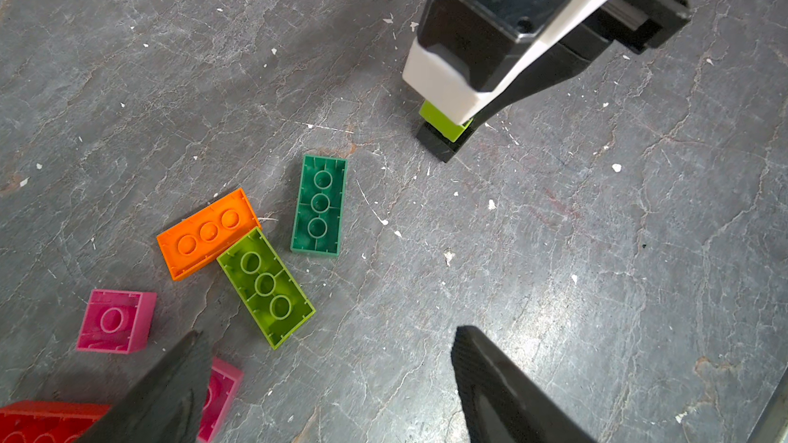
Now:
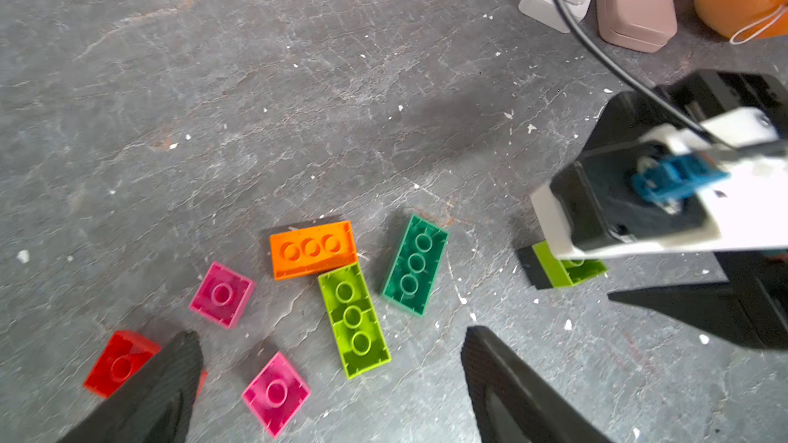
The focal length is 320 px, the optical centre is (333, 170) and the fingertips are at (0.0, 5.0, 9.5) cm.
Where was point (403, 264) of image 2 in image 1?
[307, 210]
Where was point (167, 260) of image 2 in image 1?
[51, 308]
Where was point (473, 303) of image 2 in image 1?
[395, 221]
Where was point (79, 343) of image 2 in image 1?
out of view
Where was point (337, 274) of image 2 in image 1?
[239, 247]
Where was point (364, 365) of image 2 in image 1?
[289, 328]
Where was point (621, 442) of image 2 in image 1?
[562, 293]
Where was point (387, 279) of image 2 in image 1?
[293, 231]
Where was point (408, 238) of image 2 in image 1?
[306, 181]
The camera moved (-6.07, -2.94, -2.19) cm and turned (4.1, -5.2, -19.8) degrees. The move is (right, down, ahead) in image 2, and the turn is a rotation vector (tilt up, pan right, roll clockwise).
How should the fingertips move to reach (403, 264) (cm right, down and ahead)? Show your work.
Match in image 1: (307, 210)
Lens distortion: small
Corrected for the turn = (307, 210) rotated by (-4.1, 5.2, 19.8) degrees = (319, 226)
Disparity in x = 319 − 403 = -84 px
Pixels from centre = 319 − 333 = -14 px
Depth = (focal length × move right − pixels from centre × move ahead) / disparity = (320 × (-6.07) − (-14) × (-2.19)) / (-84) = (-1942.4 − 30.66) / (-84) = -1973.06 / (-84) = 23.5 cm
Right of the camera ≈ 5.2 cm
Down from the camera ≈ 6.5 cm
Offset = (right, down, depth) − fingertips = (5.2, 6.5, 23.5) − (0.0, 5.0, 9.5) = (5.2, 1.5, 14.0) cm
Between the fingers? no
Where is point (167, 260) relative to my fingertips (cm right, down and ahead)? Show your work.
Match in image 1: (51, 308)
Lens distortion: small
Corrected for the turn = (51, 308) rotated by (-4.1, 5.2, 19.8) degrees = (62, 229)
Disparity in x = 62 − 167 = -105 px
Pixels from centre = 62 − 333 = -271 px
Depth = (focal length × move right − pixels from centre × move ahead) / disparity = (320 × (-6.07) − (-271) × (-2.19)) / (-105) = (-1942.4 − 593.49) / (-105) = -2535.89 / (-105) = 24.2 cm
Right of the camera ≈ -12.6 cm
Down from the camera ≈ 6.4 cm
Offset = (right, down, depth) − fingertips = (-12.6, 6.4, 24.2) − (0.0, 5.0, 9.5) = (-12.6, 1.4, 14.7) cm
Between the fingers? no
